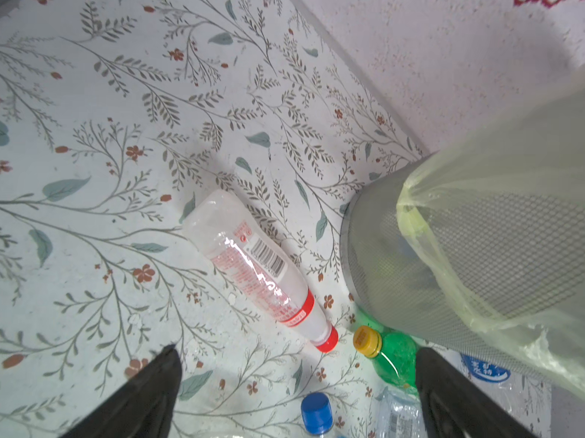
Measured at the fingertips, my distance to the red-capped bottle at pixel [263, 269] is 12.8 centimetres.
